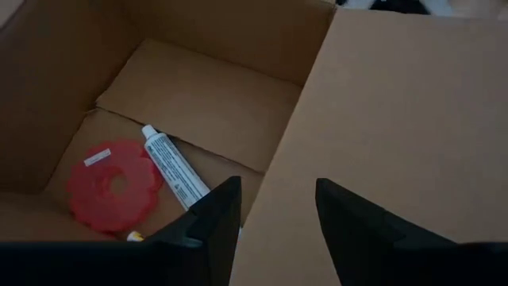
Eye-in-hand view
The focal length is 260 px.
Would the red round disc mostly fit inside a crop of the image's right half?
Answer:
No.
Turning the camera which way, right or left, would fail to move the red round disc toward the centre of the frame?
Answer:
Right.
To set a sponge in the opposite half of the image from the white tube, should the robot put it in the left or right half?
Answer:
Right.
